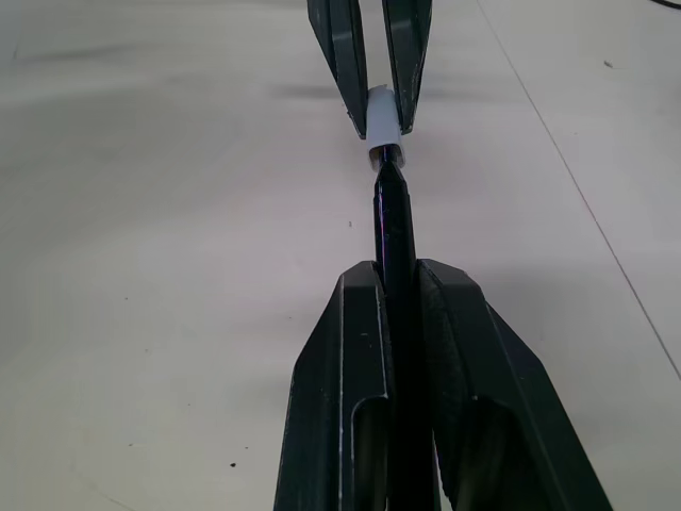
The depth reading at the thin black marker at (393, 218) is 4 inches.
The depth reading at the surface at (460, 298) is 3 inches.
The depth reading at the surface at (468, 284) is 3 inches.
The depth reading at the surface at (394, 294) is 3 inches.
